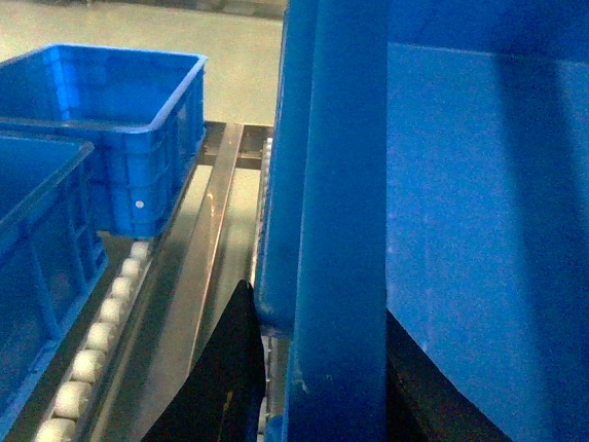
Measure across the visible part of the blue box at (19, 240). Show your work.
Real size ≈ 27.5 cm
Edges: (19, 137), (19, 411)
Apparent size = 411 - 137 = 274 px
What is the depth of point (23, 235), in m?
0.34
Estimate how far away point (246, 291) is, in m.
0.09
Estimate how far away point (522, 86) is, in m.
0.27
